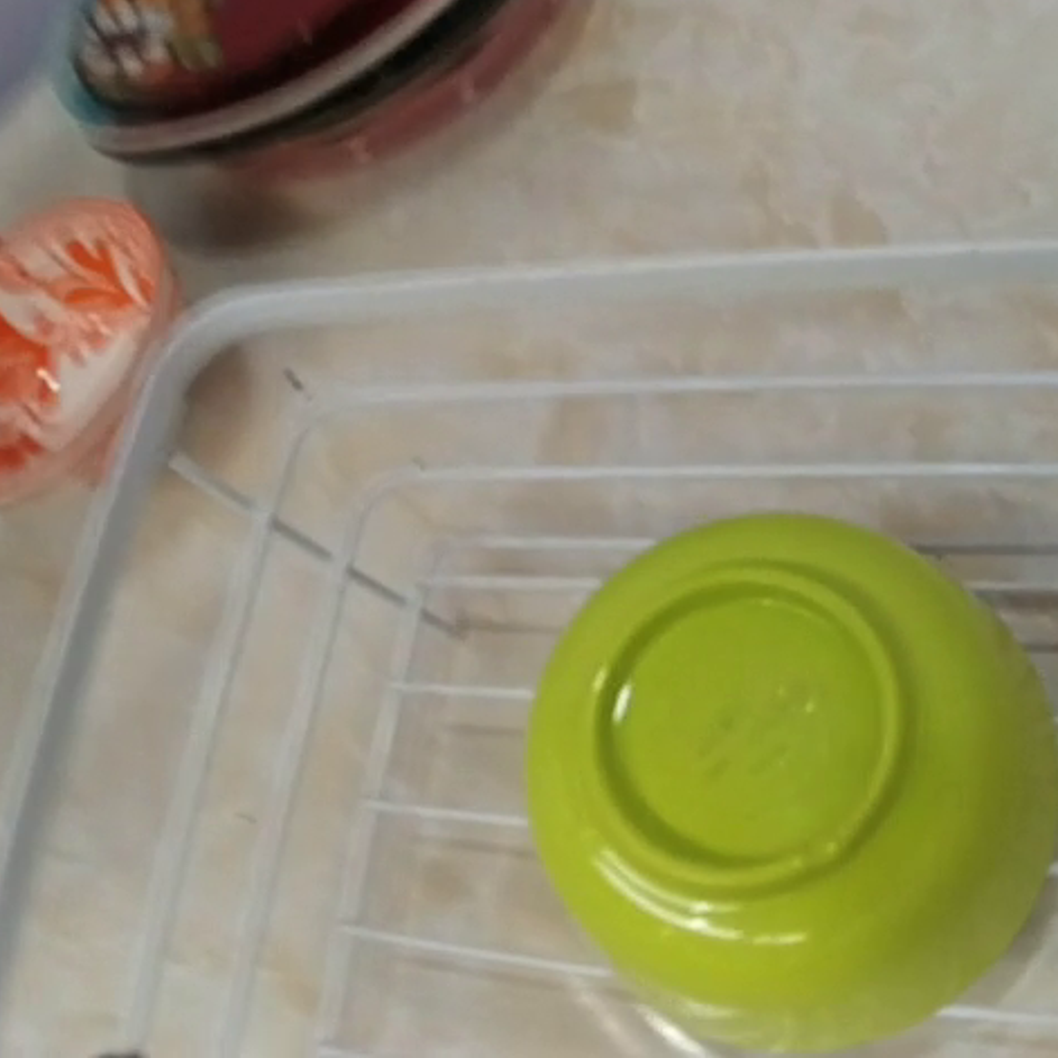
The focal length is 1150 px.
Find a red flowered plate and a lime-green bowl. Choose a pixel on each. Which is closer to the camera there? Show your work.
Red flowered plate: pixel (43, 329), depth ≈ 39.0 cm
Lime-green bowl: pixel (794, 760), depth ≈ 19.5 cm
Depths: 19.5 < 39.0
Closer: lime-green bowl
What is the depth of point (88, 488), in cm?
38.8
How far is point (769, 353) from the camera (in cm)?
32.2
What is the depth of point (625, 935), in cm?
19.9
